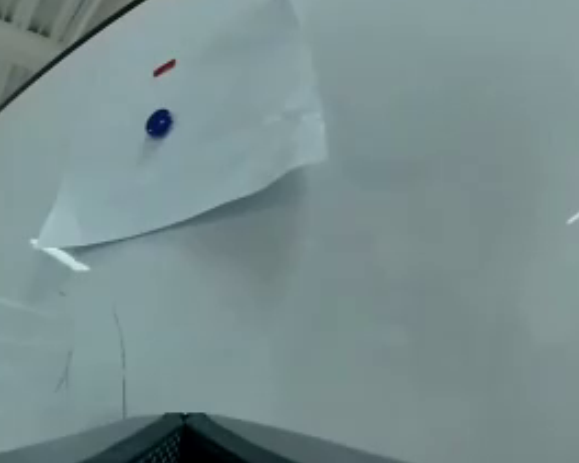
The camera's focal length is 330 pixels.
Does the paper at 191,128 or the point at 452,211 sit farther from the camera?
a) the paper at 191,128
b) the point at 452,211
a
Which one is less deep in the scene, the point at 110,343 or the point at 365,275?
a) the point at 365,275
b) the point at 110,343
a
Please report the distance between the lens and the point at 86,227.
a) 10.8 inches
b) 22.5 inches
a
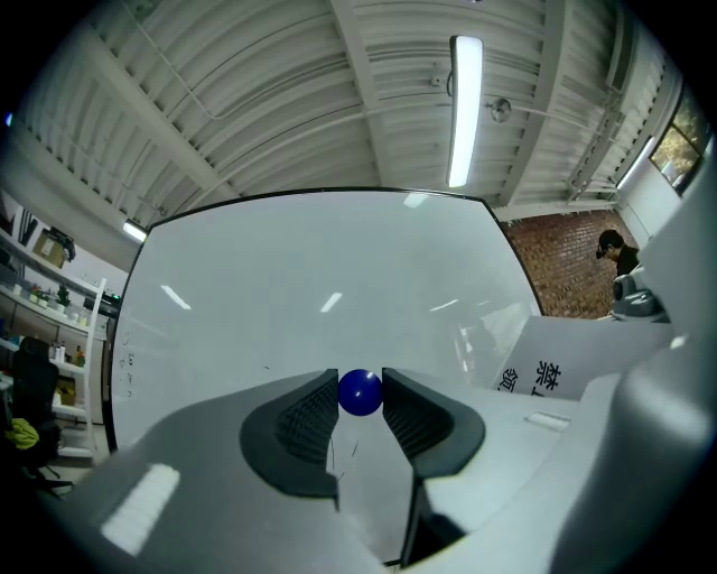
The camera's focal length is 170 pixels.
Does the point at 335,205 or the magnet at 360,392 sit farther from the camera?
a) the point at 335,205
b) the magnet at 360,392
a
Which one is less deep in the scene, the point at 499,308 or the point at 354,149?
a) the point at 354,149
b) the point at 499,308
b
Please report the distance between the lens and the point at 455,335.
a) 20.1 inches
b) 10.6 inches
b
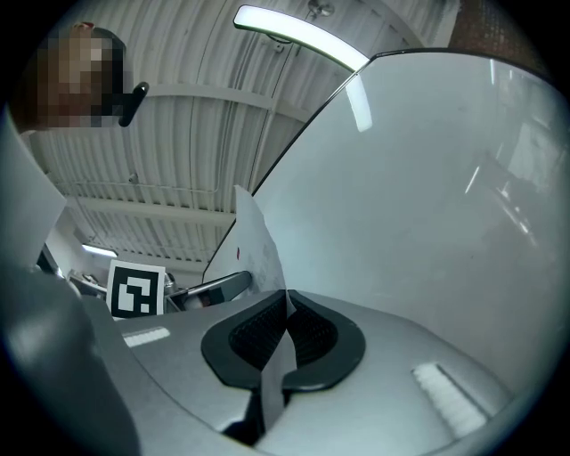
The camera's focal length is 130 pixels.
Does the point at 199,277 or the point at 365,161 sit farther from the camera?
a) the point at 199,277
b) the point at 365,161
a
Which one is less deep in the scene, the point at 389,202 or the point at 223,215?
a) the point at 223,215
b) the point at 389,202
b
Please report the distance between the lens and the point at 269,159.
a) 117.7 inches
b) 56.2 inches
b
